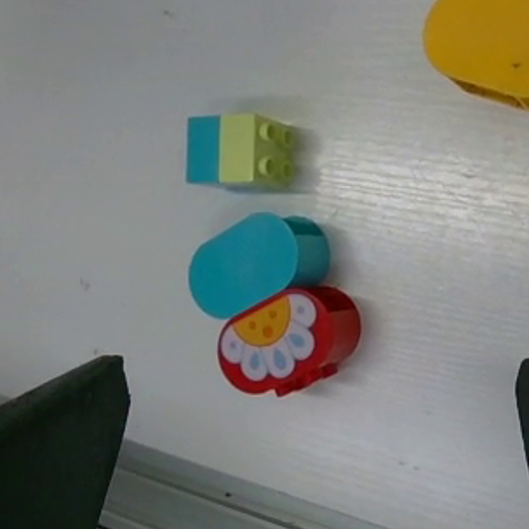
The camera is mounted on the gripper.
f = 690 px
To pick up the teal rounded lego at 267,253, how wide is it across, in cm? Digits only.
3.7
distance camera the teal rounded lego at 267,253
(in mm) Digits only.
310
